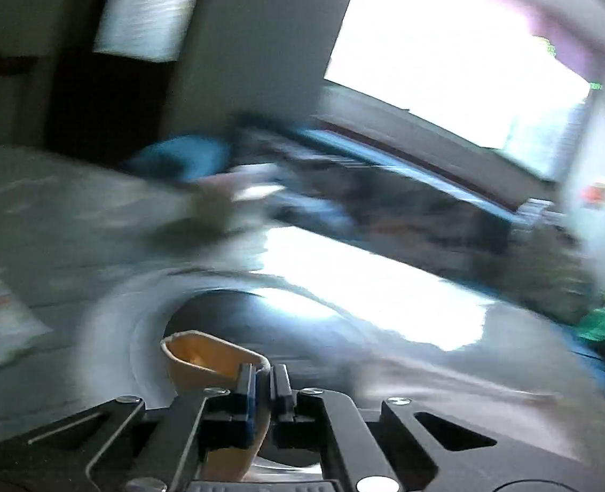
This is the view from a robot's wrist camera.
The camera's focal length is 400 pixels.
Of the two, the spot at pixel column 434, row 430 and the spot at pixel column 180, row 197, the one nearest the camera is the spot at pixel column 434, row 430.
Of the two, the spot at pixel column 42, row 384 and the spot at pixel column 309, row 325, the one nearest the camera is the spot at pixel column 42, row 384.
Of the two, the spot at pixel column 529, row 288 and the spot at pixel column 525, row 413, the one nearest the camera is the spot at pixel column 525, row 413.
Looking through the camera, the spot at pixel column 79, row 132 is about 205.8 cm away.
A straight line from the spot at pixel column 309, row 325 to the spot at pixel column 529, row 288 would be 205.2 cm long.
